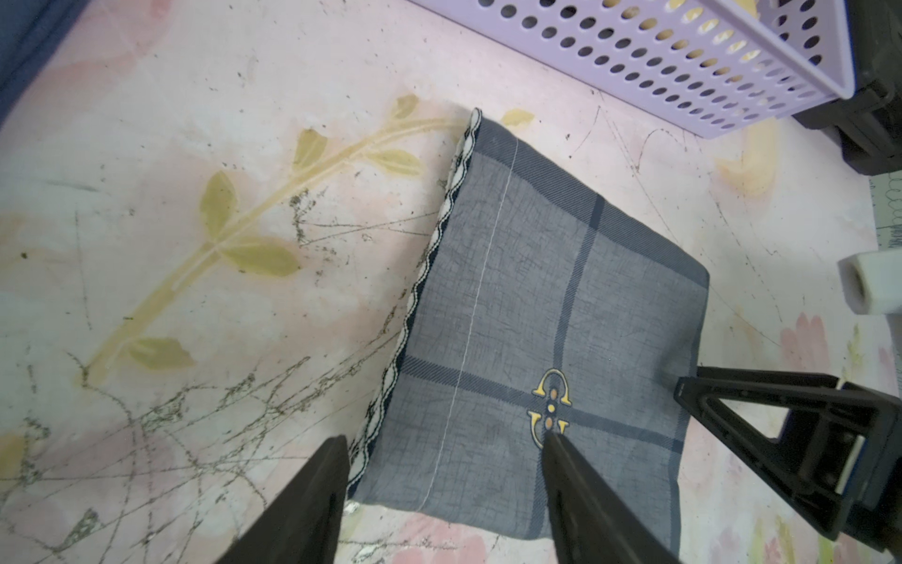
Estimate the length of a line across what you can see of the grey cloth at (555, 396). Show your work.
Real size ≈ 19.1 cm
Edges: (509, 536), (618, 210)
Size in pixels = sqrt((618 - 509)^2 + (536 - 210)^2) = 344 px
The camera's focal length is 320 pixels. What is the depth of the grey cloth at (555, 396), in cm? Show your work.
Distance from the camera = focal length * real size / size in pixels = 320 * 19.1 / 344 = 17.8 cm
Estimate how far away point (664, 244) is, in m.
0.227
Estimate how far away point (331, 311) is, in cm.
14.6
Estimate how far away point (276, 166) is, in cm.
14.3
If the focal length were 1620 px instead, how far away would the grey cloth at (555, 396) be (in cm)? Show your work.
Distance from the camera = focal length * real size / size in pixels = 1620 * 19.1 / 344 = 89.9 cm
